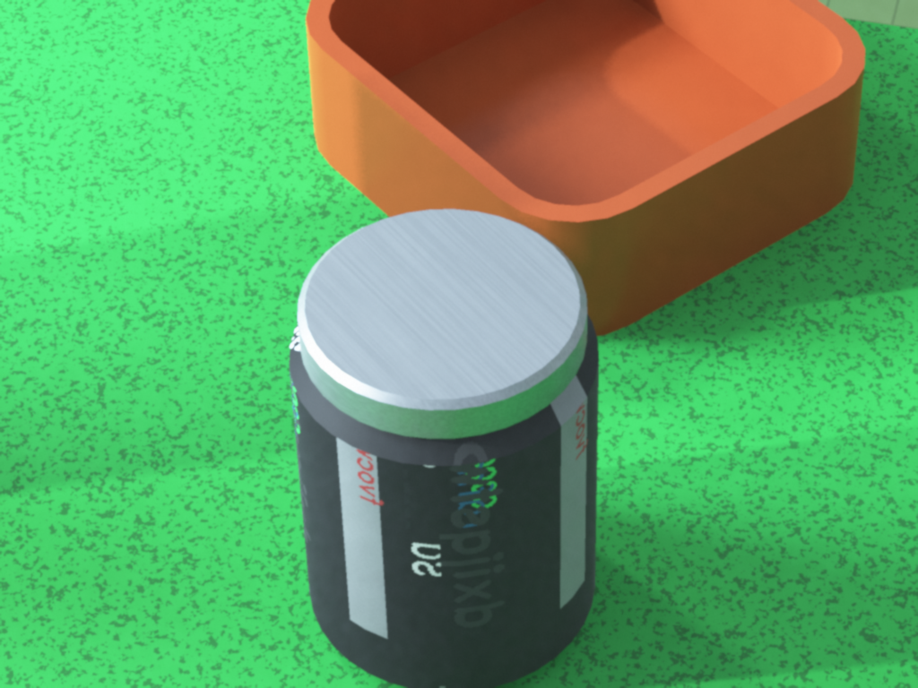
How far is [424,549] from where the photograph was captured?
0.80 m

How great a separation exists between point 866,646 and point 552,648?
0.311 feet

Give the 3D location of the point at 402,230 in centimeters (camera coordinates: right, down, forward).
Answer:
(-1.6, -3.2, 81.1)

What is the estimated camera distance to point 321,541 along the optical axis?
32.46 inches

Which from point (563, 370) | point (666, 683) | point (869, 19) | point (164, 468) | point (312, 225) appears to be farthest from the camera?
point (869, 19)

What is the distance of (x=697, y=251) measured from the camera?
3.145 feet

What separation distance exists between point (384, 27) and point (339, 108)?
0.05 metres

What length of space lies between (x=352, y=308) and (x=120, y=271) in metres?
0.21

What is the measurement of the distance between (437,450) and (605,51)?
32.0cm

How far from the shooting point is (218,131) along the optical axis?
40.71 inches

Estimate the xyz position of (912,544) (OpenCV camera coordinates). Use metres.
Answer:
(0.140, 0.062, 0.886)

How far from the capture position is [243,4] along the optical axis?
1.09 metres

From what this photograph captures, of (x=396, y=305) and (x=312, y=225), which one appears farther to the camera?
(x=312, y=225)

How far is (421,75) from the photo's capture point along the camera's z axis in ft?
3.44

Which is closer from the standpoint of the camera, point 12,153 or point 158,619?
point 158,619

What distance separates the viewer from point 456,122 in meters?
1.03

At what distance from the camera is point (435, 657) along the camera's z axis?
0.83 m
